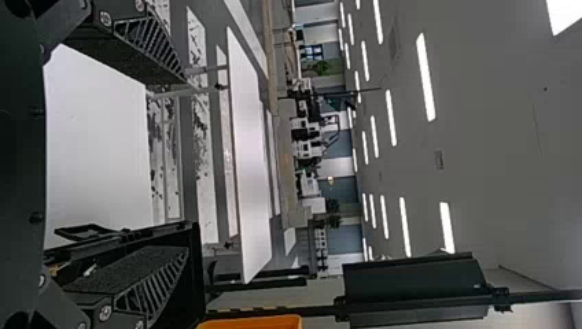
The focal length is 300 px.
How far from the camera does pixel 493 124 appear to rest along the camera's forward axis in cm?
275.7

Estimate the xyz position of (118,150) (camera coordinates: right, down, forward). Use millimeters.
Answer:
(-340, -25, 571)

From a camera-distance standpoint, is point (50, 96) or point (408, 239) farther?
point (408, 239)

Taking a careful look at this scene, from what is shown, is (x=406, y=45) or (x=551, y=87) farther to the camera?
(x=406, y=45)

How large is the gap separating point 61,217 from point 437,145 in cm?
443.8

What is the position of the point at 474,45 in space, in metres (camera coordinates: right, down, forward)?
(1.806, -1.189, 2.990)

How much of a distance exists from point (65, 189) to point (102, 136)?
4.92 inches

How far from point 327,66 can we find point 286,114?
2989 millimetres

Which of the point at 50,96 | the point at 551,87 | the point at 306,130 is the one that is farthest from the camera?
the point at 306,130

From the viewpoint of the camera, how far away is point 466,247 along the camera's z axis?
3537 millimetres

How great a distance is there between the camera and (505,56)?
2492 millimetres

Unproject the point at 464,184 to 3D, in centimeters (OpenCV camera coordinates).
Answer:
(196.0, 24.7, 344.1)

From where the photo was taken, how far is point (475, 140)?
3123 mm

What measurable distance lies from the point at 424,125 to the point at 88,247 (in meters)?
4.857

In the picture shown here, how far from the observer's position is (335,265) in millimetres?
10485

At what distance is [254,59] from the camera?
5395 mm

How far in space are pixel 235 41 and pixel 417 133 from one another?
4153 millimetres

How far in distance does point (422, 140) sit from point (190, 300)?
4834 millimetres

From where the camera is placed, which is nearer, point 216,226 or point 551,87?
point 551,87

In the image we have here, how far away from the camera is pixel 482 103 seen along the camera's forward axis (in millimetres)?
2923

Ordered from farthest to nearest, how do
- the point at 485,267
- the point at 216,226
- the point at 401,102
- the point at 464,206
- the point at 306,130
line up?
the point at 306,130 > the point at 401,102 > the point at 464,206 > the point at 485,267 > the point at 216,226

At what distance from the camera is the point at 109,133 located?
21.57 inches

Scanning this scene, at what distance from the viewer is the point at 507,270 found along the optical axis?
272.9 cm
